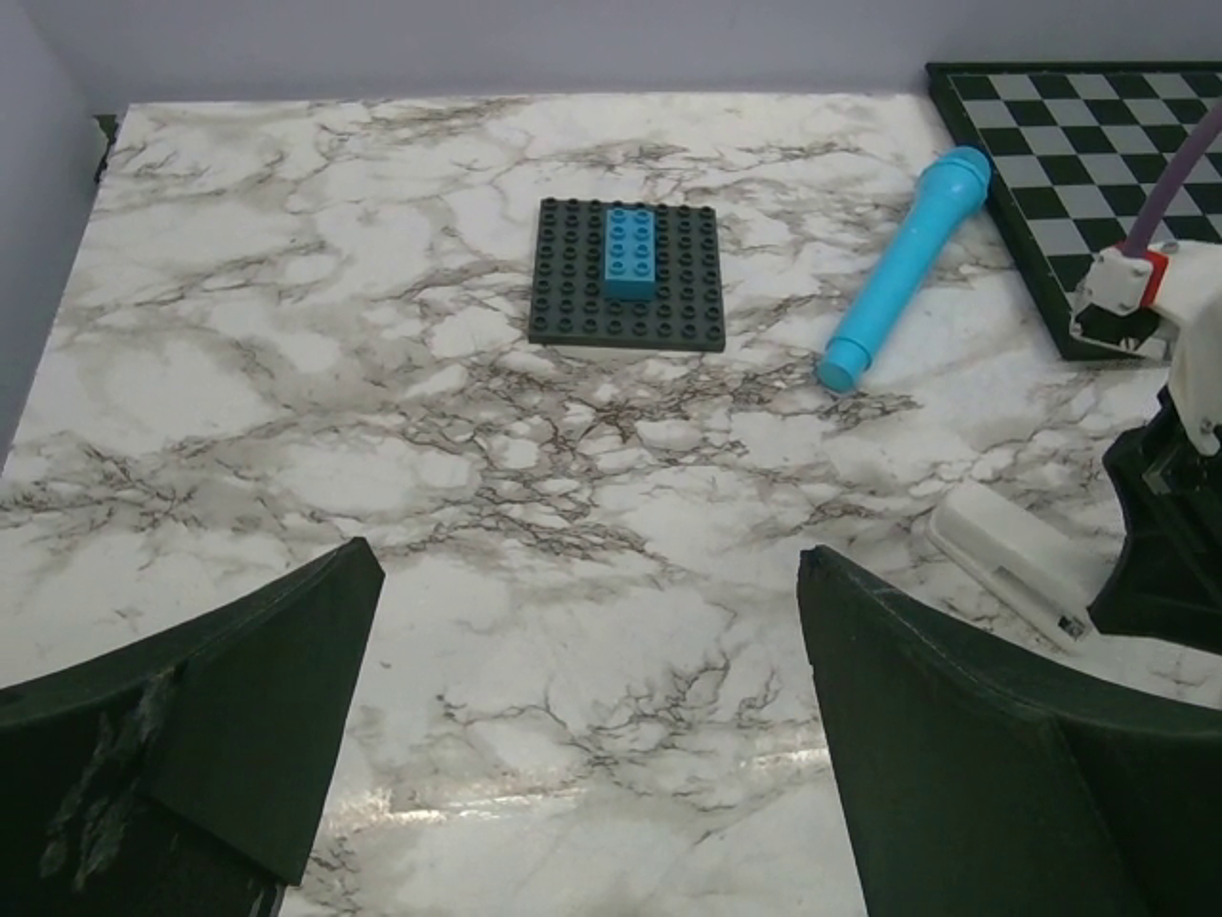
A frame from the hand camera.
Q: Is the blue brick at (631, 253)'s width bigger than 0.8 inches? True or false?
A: True.
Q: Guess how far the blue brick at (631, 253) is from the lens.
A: Approximately 19.3 inches.
